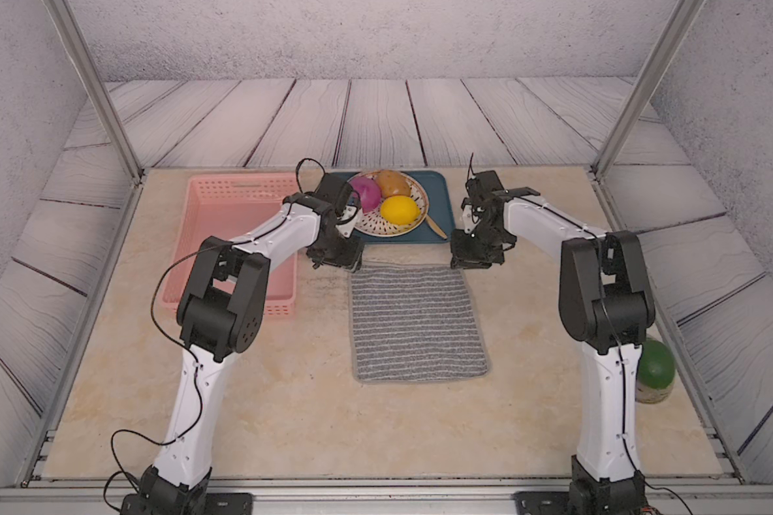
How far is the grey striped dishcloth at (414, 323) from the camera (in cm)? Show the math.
Actual span ≈ 24.5 cm
Opposite edges: (351, 323), (477, 323)
Apparent span = 477 - 351 = 126 px
Focal length ≈ 490 px
Distance = focal length * actual span / apparent span = 490 * 24.5 / 126 = 95.3 cm
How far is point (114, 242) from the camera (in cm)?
115.6
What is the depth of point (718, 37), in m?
0.888
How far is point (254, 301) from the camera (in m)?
0.607
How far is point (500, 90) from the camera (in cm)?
110.5
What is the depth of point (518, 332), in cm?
95.3
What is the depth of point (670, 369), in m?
0.854
